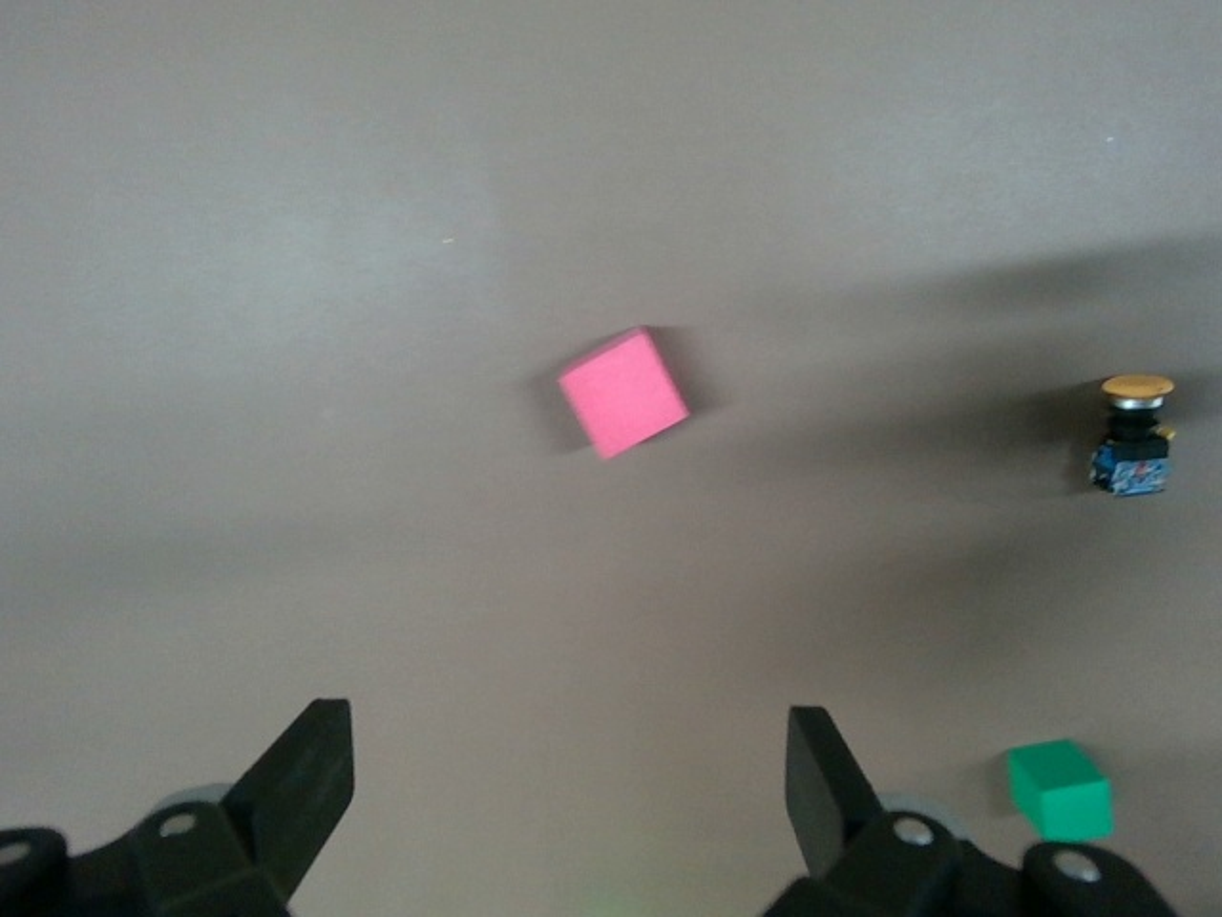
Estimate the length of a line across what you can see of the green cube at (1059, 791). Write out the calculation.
Actual span ~ 6.7 cm
Edge pixels: (1014, 798), (1108, 785)
Span in pixels = sqrt((1108 - 1014)**2 + (798 - 785)**2) = 95 px
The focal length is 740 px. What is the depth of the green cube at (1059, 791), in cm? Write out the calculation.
Distance = focal length * actual span / span in pixels = 740 * 6.7 / 95 = 52.2 cm
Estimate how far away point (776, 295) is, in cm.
49.8
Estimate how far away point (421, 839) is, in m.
0.617
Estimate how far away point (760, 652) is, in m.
0.568
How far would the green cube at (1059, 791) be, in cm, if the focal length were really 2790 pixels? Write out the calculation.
Distance = focal length * actual span / span in pixels = 2790 * 6.7 / 95 = 196.8 cm
